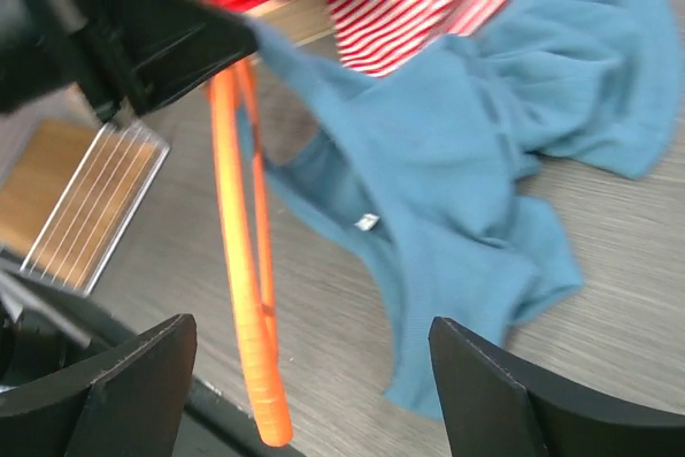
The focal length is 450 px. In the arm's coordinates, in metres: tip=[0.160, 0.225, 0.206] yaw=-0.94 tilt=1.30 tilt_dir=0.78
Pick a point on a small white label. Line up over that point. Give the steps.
Small white label: pixel (369, 219)
Going straight down, the gripper lands at: (439, 398)
Gap right in the picture ≈ -0.039 m
Gap up in the picture ≈ 0.139 m
Picture right, in the arm's axes = (cos(yaw), sin(yaw)) = (cos(-0.94), sin(-0.94)) = (0.590, -0.808)
Picture up, in the arm's axes = (-sin(yaw), cos(yaw)) = (0.808, 0.590)
Move = gap right * picture right + gap up * picture up = -0.039 * (0.590, -0.808) + 0.139 * (0.808, 0.590) = (0.089, 0.114) m
New position = tip + move = (0.160, 0.225) + (0.089, 0.114) = (0.249, 0.339) m
Distance to move = sqrt(0.089^2 + 0.114^2) = 0.145 m
Lined up to begin with (within 0.02 m)? 0.145 >= 0.02, so no
